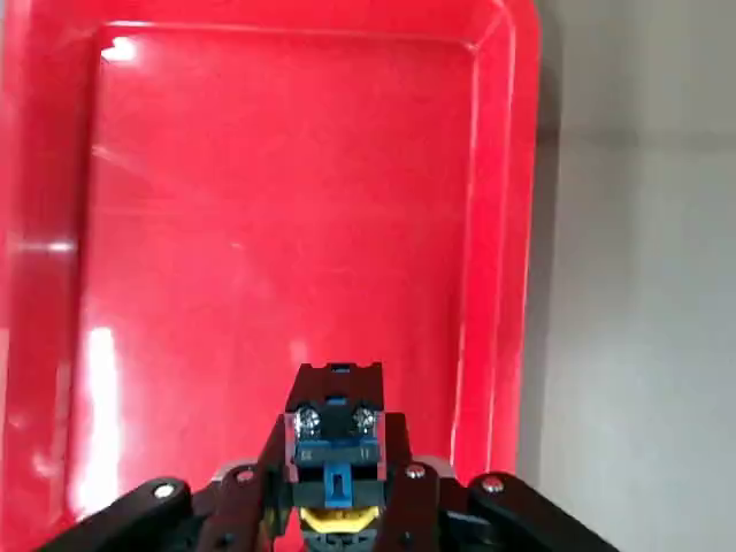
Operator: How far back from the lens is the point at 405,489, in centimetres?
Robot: I'd estimate 10.1 cm.
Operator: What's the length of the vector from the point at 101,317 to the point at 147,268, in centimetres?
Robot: My estimate is 3.7 cm.
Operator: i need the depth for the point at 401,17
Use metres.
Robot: Somewhere near 0.227 m.
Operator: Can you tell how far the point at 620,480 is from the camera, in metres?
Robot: I'd estimate 0.243 m.
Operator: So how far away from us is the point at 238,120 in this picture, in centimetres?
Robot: Looks like 24.3 cm.
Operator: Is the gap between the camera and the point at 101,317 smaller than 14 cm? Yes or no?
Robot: No.
